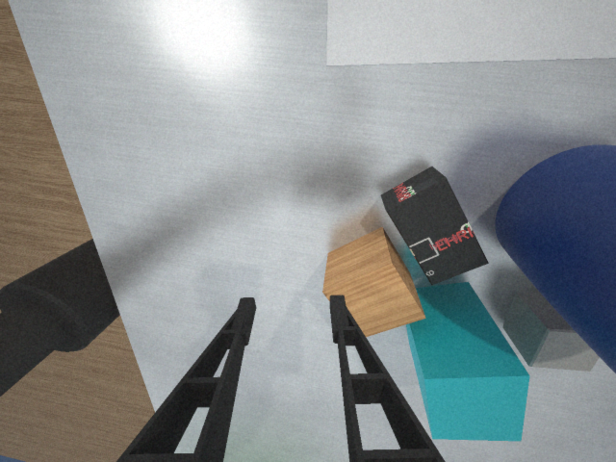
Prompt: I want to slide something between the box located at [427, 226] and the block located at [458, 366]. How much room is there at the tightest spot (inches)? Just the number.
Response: 0.9

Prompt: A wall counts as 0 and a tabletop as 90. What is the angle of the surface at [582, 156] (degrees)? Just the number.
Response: 4

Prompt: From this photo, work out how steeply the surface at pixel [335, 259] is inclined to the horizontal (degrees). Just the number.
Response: 90

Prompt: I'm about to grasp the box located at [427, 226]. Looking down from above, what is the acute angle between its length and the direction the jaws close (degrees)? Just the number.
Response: 57

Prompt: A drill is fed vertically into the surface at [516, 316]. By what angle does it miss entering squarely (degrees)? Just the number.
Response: 90

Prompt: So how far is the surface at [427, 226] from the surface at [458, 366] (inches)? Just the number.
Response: 2.9

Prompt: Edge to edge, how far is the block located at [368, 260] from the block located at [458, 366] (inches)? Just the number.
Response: 0.4

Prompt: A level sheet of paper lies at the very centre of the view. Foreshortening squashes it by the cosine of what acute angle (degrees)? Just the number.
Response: 29

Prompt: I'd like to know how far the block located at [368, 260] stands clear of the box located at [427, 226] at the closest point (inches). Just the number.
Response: 0.4

